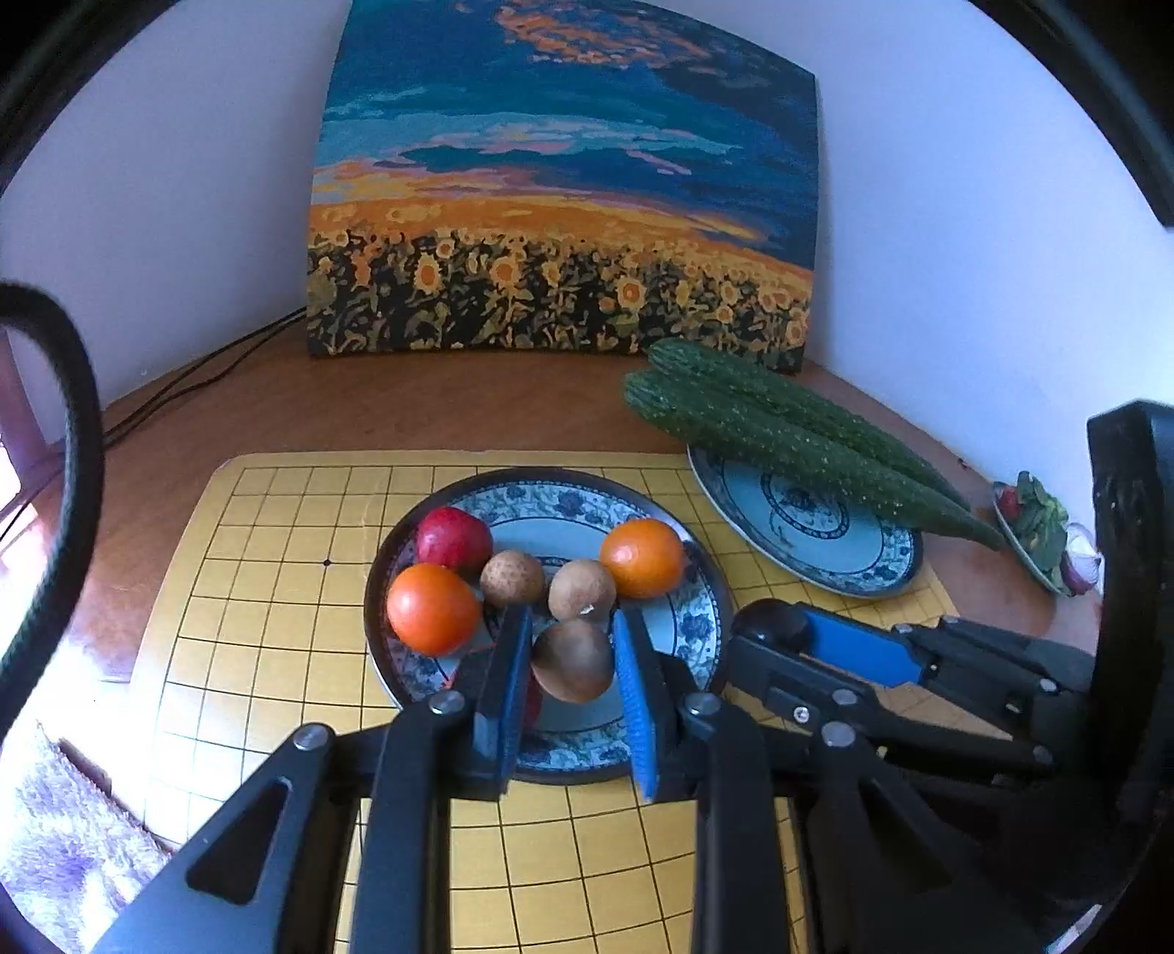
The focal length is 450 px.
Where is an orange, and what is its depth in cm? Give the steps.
Pixel: (642, 555)
Opposite edges: (624, 523), (665, 593)
Apparent size = sqrt((665 - 624)^2 + (593 - 523)^2) = 81 px
Physical size ≈ 3.3 cm
Distance = focal length * physical size / apparent size = 450 * 3.3 / 81 = 18.3 cm
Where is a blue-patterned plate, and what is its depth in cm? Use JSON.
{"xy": [829, 541], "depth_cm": 23.7}
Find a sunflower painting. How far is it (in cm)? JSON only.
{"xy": [532, 173], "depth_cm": 29.7}
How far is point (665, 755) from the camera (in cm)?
7.0
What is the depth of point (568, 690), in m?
0.116
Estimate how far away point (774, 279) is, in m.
0.387
